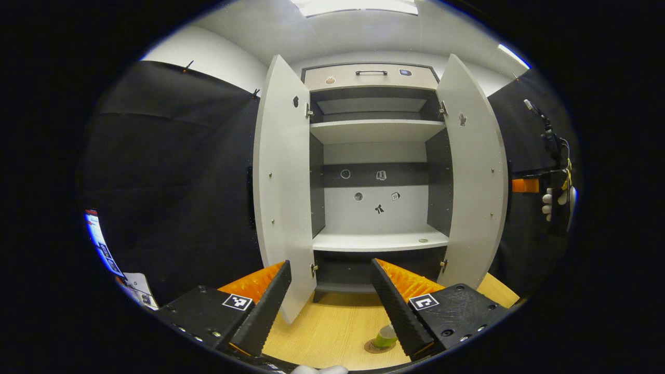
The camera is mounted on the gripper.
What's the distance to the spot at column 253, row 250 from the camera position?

The estimated depth of the spot at column 253, row 250 from the camera is 96.9 centimetres.

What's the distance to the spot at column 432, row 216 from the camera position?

The estimated depth of the spot at column 432, row 216 from the camera is 59.9 centimetres.

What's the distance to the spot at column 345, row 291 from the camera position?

The estimated depth of the spot at column 345, row 291 from the camera is 44.7 centimetres.

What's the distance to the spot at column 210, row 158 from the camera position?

The estimated depth of the spot at column 210, row 158 from the camera is 71.9 centimetres.

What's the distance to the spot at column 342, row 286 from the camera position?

The estimated depth of the spot at column 342, row 286 from the camera is 47.3 centimetres.

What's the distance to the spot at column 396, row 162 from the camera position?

The estimated depth of the spot at column 396, row 162 from the camera is 69.1 centimetres.

